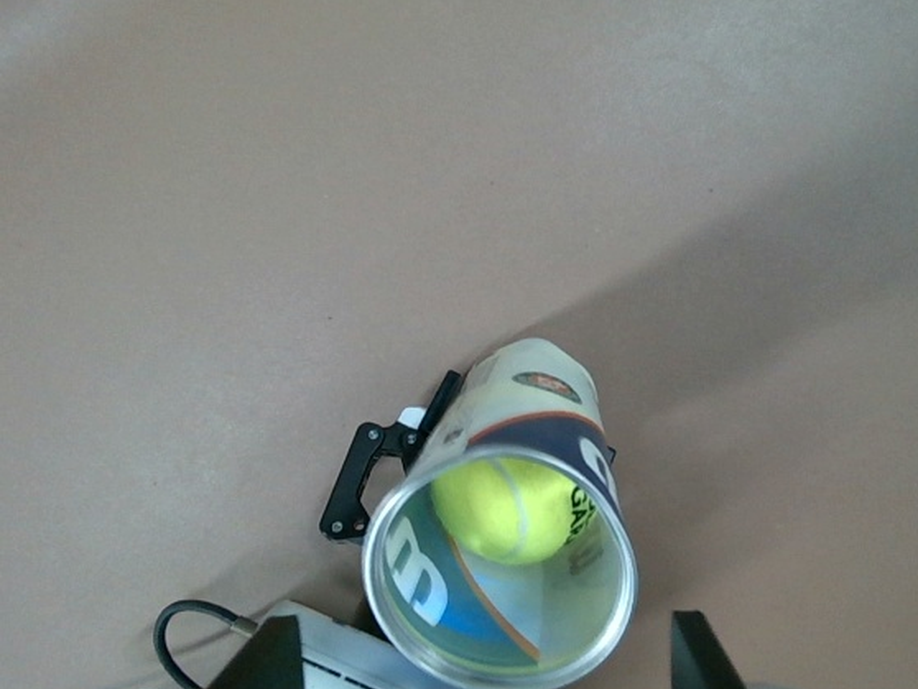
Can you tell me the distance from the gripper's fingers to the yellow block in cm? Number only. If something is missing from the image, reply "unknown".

unknown

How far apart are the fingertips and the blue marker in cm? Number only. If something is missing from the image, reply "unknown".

unknown

Where in the image do you see a tennis ball, and how far from the camera (in cm)? If something is missing from the image, reply "unknown".

(507,507), 24.2 centimetres

